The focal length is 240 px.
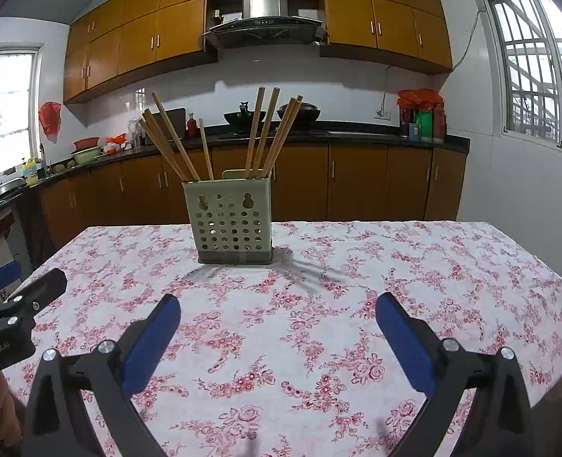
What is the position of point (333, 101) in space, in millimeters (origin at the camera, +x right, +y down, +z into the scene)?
(449, -1086, 1790)

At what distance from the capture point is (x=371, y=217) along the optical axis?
1624 mm

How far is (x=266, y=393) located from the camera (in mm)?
182

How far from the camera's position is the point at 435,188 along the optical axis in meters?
1.510

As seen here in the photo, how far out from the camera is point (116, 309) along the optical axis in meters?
0.270

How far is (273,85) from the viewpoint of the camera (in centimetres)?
174.6

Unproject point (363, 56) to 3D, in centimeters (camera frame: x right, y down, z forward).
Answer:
(68.2, -142.6, 149.6)

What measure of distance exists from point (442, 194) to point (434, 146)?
384 millimetres

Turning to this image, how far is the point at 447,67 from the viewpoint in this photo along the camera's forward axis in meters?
1.261

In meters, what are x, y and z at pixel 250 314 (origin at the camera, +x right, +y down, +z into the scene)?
(-0.038, 0.108, 0.282)

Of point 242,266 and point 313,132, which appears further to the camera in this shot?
point 313,132

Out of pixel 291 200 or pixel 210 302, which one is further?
pixel 291 200

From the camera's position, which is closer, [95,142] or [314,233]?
[314,233]

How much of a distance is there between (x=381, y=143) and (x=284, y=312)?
4.825ft

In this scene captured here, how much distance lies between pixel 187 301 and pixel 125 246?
10.32 inches

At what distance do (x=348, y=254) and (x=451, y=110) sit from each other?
2031mm

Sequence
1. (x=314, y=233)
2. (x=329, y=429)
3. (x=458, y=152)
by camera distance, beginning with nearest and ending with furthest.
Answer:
(x=329, y=429), (x=314, y=233), (x=458, y=152)

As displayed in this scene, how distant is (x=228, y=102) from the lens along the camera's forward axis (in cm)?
180.2

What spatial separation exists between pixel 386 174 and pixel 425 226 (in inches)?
43.79

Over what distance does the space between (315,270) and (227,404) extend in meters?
0.242

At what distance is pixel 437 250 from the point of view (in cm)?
40.2

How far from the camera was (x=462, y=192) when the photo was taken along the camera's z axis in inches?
59.59

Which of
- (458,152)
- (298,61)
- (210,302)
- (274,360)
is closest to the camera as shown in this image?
(274,360)
